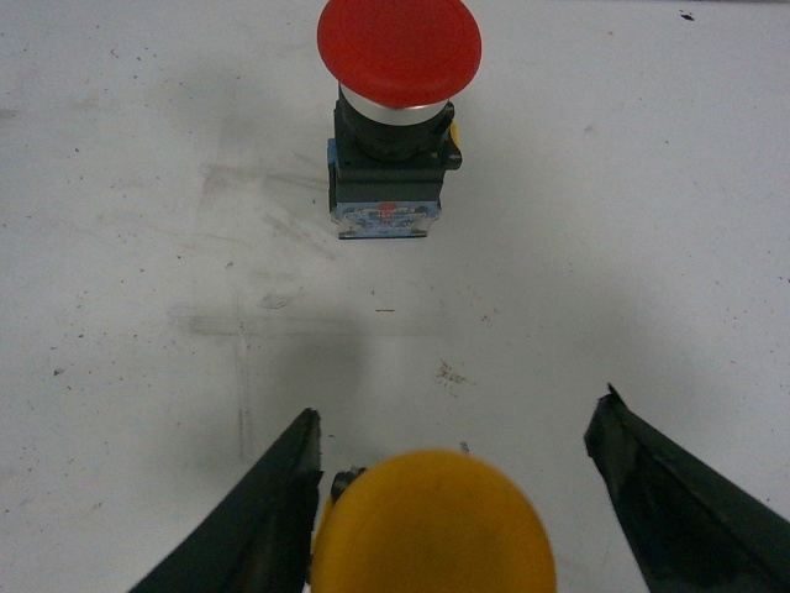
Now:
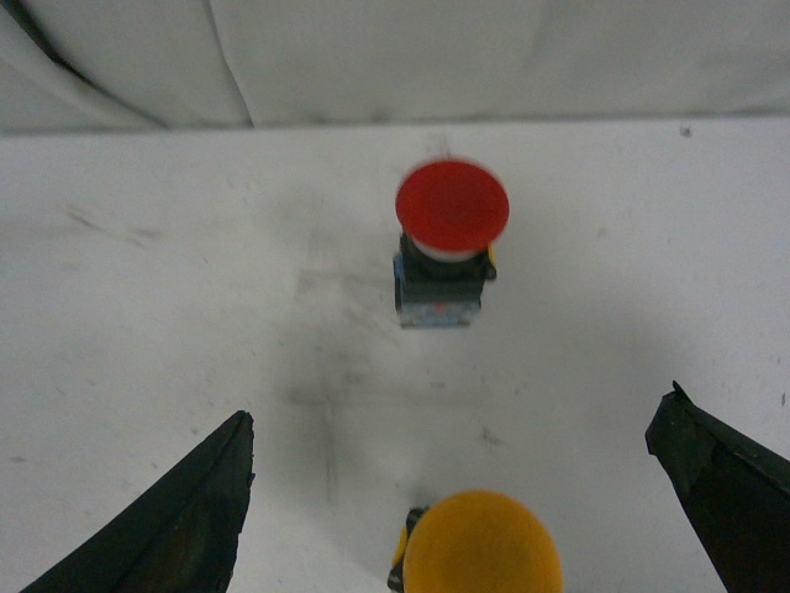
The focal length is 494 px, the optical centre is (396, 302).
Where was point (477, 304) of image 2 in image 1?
[435, 206]
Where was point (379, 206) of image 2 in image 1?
[313, 89]
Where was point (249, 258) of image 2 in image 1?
[139, 150]
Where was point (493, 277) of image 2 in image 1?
[456, 164]
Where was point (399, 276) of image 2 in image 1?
[333, 164]
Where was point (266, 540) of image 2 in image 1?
[154, 512]
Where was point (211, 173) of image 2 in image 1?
[88, 39]
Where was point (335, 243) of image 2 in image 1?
[254, 133]
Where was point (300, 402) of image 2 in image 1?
[204, 332]
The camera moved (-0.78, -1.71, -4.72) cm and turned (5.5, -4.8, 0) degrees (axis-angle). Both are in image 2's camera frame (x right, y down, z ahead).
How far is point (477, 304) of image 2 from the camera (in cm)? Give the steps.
In image 1: (435, 206)
Lens distortion: small
Without the rotation = (435, 206) rotated by (-5.5, 4.8, 0) degrees = (476, 254)
Disparity in y = 254 - 304 = -50 px
Pixels from centre = 254 - 302 = -48 px
Depth = (focal length * move down - pixels from centre * move ahead) / disparity = (494 * (-1.71) - (-48) * (-4.72)) / (-50) = (-844.74 - 226.56) / (-50) = -1071.3 / (-50) = 21.4 cm
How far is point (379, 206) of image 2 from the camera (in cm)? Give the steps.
In image 1: (313, 89)
Lens distortion: small
Without the rotation = (313, 89) rotated by (-5.5, 4.8, 0) degrees = (357, 145)
Disparity in y = 145 - 206 = -61 px
Pixels from centre = 145 - 302 = -157 px
Depth = (focal length * move down - pixels from centre * move ahead) / disparity = (494 * (-1.71) - (-157) * (-4.72)) / (-61) = (-844.74 - 741.04) / (-61) = -1585.78 / (-61) = 26.0 cm
